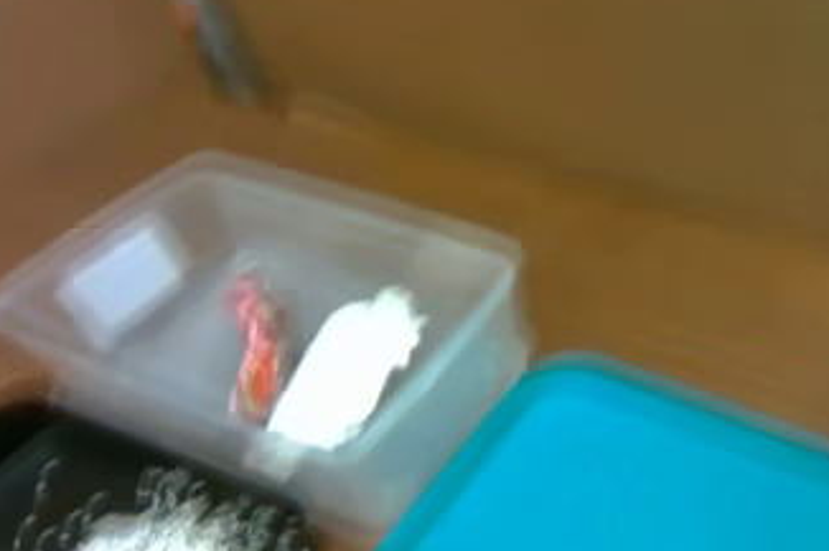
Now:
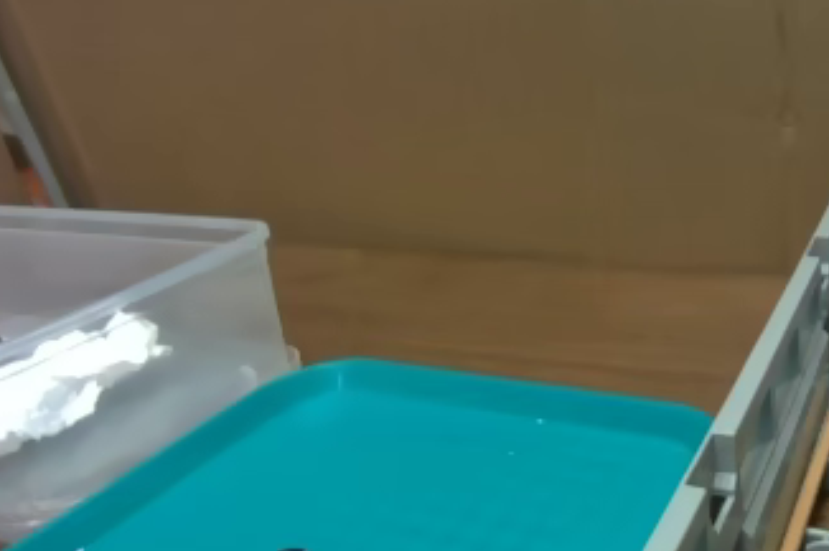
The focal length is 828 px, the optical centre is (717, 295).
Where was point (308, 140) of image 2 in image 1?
[493, 74]
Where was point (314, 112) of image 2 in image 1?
[501, 52]
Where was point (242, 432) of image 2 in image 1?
[503, 436]
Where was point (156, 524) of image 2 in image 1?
[463, 532]
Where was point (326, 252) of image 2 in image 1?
[508, 177]
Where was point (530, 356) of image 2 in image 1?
[725, 361]
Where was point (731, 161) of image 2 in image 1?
out of view
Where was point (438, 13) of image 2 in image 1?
out of view
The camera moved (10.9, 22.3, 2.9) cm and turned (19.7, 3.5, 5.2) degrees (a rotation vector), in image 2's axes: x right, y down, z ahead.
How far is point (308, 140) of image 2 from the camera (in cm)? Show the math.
Same point in image 1: (493, 74)
Lens distortion: small
Without the rotation = (493, 74) rotated by (-19.7, -3.5, -5.2) degrees = (438, 385)
Disparity in y = 385 - 140 = 245 px
Pixels from centre = 385 - 295 = 90 px
Depth = (focal length × move down - pixels from centre × move ahead) / disparity = (828 × 22.3 - 90 × 2.9) / 245 = (18464.4 - 261) / 245 = 18203.4 / 245 = 74.3 cm
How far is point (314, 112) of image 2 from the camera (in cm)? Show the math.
Same point in image 1: (501, 52)
Lens distortion: small
Without the rotation = (501, 52) rotated by (-19.7, -3.5, -5.2) degrees = (446, 364)
Disparity in y = 364 - 112 = 252 px
Pixels from centre = 364 - 295 = 69 px
Depth = (focal length × move down - pixels from centre × move ahead) / disparity = (828 × 22.3 - 69 × 2.9) / 252 = (18464.4 - 200.1) / 252 = 18264.3 / 252 = 72.5 cm
